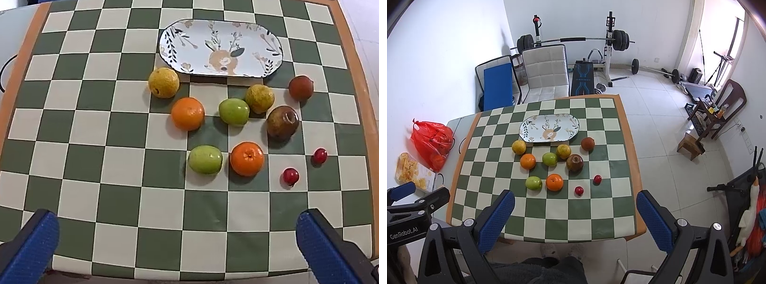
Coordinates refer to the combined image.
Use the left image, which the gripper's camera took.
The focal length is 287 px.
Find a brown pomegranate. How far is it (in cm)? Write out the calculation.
Position in the image: (282, 123)
Edges: (283, 105), (283, 142)
Size in pixels = 142 − 105 = 37 px
True size ≈ 7.1 cm
Distance from the camera = focal length × true size / size in pixels = 287 × 7.1 / 37 = 55.1 cm
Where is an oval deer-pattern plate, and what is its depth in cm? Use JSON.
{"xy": [220, 48], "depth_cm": 63.4}
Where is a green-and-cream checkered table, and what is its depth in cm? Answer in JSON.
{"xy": [90, 183], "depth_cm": 52.8}
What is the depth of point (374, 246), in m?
0.456
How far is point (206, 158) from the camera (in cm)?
49.7
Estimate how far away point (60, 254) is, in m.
0.473
